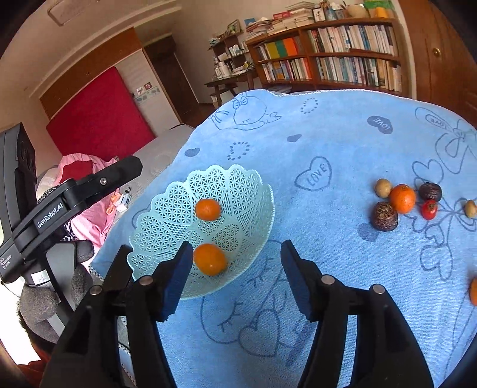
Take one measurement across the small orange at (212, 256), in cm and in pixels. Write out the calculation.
Actual size ≈ 3.6 cm
Opposite edges: (197, 267), (222, 250)
Size in pixels = √((222 - 197)² + (267 - 250)²) = 30 px
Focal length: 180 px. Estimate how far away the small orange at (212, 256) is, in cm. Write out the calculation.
Depth = focal length · actual size / size in pixels = 180 · 3.6 / 30 = 21.6 cm
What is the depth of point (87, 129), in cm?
224.6
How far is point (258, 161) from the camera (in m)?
0.356
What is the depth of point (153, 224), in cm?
28.2
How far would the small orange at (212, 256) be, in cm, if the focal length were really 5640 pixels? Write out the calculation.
Depth = focal length · actual size / size in pixels = 5640 · 3.6 / 30 = 676.8 cm
